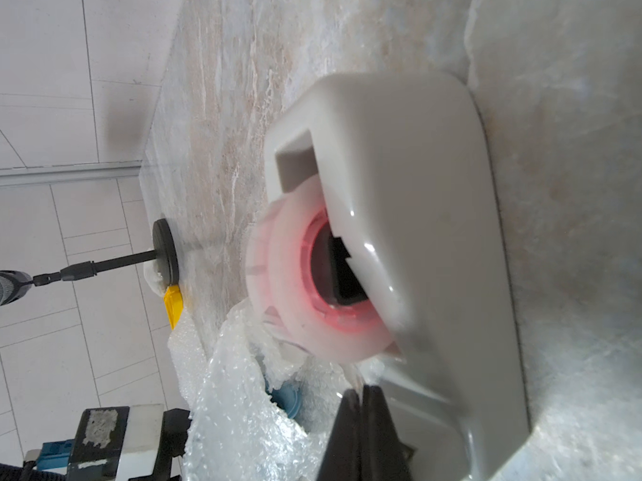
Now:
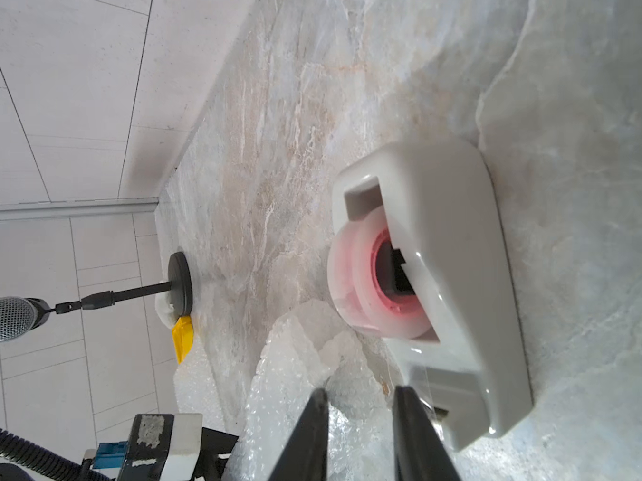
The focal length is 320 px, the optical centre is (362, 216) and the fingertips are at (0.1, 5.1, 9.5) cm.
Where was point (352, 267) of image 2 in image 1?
[270, 267]
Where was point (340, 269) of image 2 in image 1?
[263, 266]
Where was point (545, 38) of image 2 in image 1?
out of view
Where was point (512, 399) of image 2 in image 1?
[501, 434]
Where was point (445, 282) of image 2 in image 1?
[406, 286]
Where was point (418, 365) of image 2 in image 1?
[383, 379]
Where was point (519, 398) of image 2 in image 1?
[511, 430]
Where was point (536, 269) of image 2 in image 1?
[543, 259]
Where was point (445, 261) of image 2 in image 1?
[407, 255]
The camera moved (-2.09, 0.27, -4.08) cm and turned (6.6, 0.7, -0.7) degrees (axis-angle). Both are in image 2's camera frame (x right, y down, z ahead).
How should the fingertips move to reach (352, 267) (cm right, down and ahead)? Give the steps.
Match in image 1: (270, 267)
Lens distortion: small
With the camera's turn undone = (270, 267) rotated by (-6.6, -0.7, 0.7) degrees = (262, 305)
Shift in x = 262 − 352 = -90 px
Pixels from centre = 262 − 362 = -100 px
Depth = (focal length × move right − pixels from centre × move ahead) / shift = (320 × (-2.09) − (-100) × (-4.08)) / (-90) = (-668.8 − 408) / (-90) = -1076.8 / (-90) = 12.0 cm
Right of the camera = (x − centre x) × depth / focal length = (352 − 362) × 12.0 / 320 = -0.4 cm
Down from the camera = (y − centre y) × depth / focal length = (267 − 216) × 12.0 / 320 = 1.9 cm
Offset = (right, down, depth) − fingertips = (-0.4, 1.9, 12.0) − (0.1, 5.1, 9.5) = (-0.5, -3.2, 2.5) cm
Between the fingers? no
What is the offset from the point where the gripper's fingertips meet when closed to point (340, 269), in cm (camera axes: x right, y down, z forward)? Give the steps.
Match in image 1: (263, 266)
Lens distortion: small
With the camera's turn undone = (263, 266) rotated by (-6.6, -0.7, 0.7) degrees = (255, 304)
Shift in x = 255 − 340 = -85 px
Pixels from centre = 255 − 362 = -107 px
Depth = (focal length × move right − pixels from centre × move ahead) / shift = (320 × (-2.09) − (-107) × (-4.08)) / (-85) = (-668.8 − 436.56) / (-85) = -1105.36 / (-85) = 13.0 cm
Right of the camera ≈ -0.9 cm
Down from the camera ≈ 2.0 cm
Offset = (right, down, depth) − fingertips = (-0.9, 2.0, 13.0) − (0.1, 5.1, 9.5) = (-1.0, -3.1, 3.5) cm
Between the fingers? no
